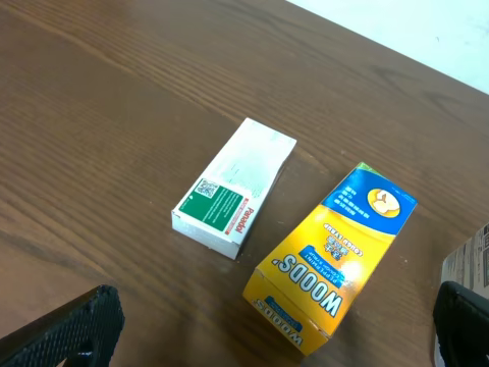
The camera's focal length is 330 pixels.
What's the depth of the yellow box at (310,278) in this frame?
Its depth is about 19.8 cm.
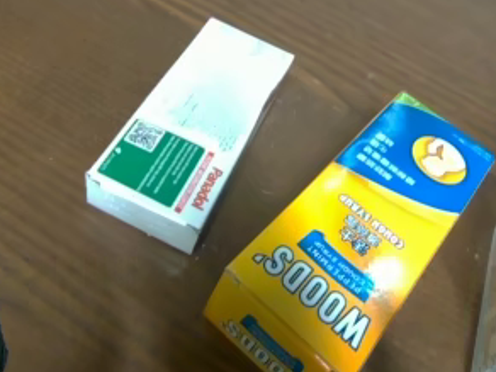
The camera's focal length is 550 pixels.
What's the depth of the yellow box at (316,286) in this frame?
Its depth is about 19.8 cm.
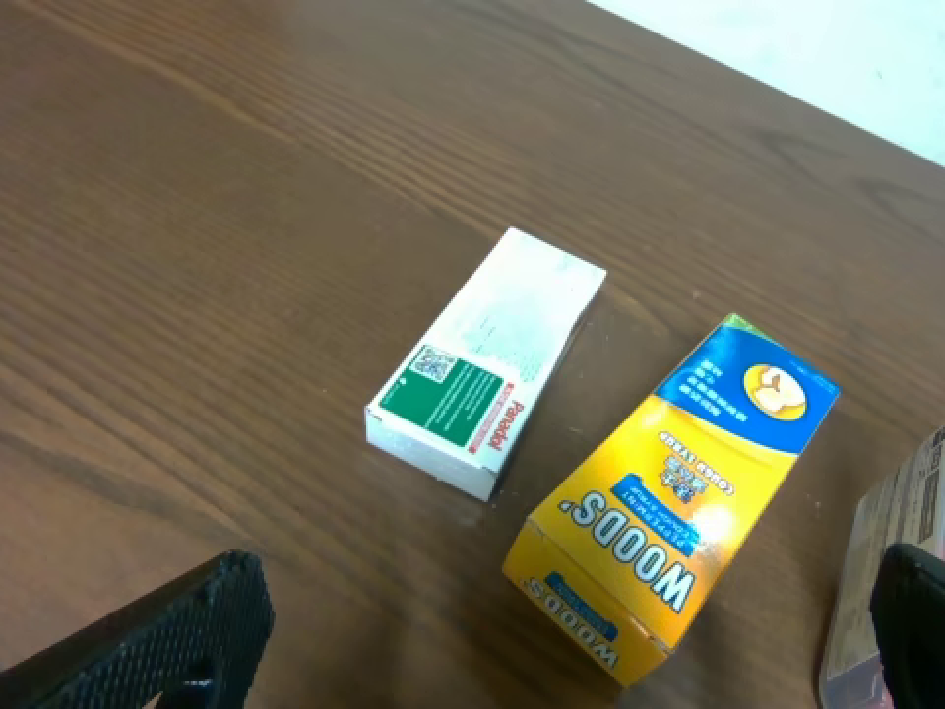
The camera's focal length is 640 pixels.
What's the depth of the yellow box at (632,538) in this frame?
Its depth is about 19.8 cm.
